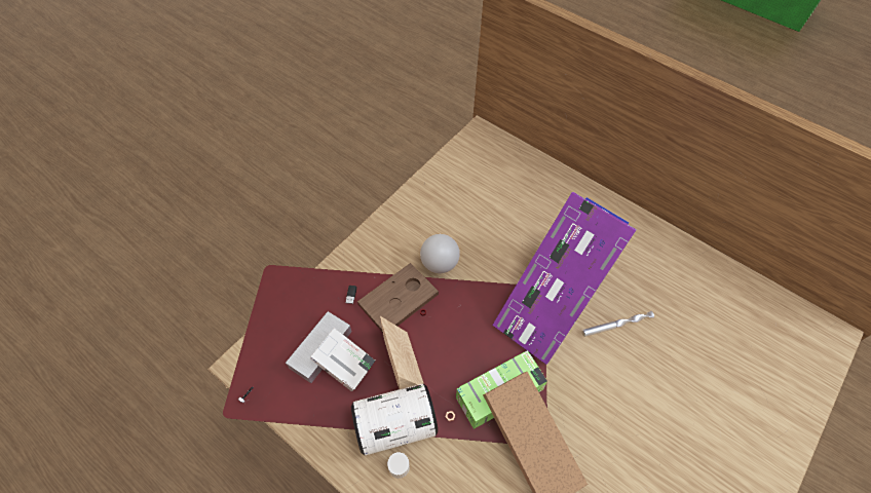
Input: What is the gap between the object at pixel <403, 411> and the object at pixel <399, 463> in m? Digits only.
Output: 0.007
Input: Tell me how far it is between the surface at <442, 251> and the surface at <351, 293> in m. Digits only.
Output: 0.167
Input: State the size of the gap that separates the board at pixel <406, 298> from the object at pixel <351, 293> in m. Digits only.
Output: 0.008
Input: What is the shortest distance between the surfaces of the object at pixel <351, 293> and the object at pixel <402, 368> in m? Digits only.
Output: 0.081
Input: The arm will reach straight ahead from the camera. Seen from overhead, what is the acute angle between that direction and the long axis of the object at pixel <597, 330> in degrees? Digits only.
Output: 73
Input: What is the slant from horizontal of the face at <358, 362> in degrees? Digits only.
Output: 22
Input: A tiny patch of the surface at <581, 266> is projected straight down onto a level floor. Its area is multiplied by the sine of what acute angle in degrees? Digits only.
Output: 42
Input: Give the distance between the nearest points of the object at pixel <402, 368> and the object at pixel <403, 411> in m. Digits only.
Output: 0.005
